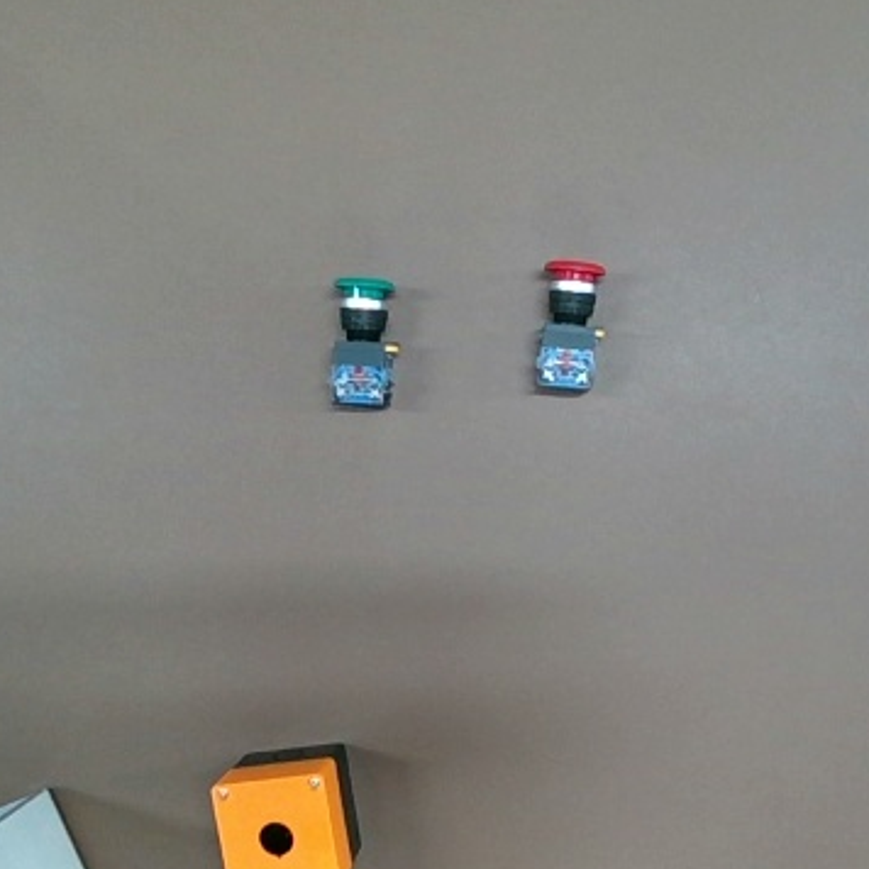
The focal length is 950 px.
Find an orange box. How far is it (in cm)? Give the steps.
Location: (286, 831)
Endpoints: (218, 834), (353, 814)
Size in pixels = sqrt((353 - 218)^2 + (834 - 814)^2) = 136 px
True size ≈ 8.5 cm
Depth = focal length * true size / size in pixels = 950 * 8.5 / 136 = 59.4 cm
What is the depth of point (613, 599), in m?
0.630
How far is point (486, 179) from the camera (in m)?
0.596
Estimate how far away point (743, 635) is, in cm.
63.1
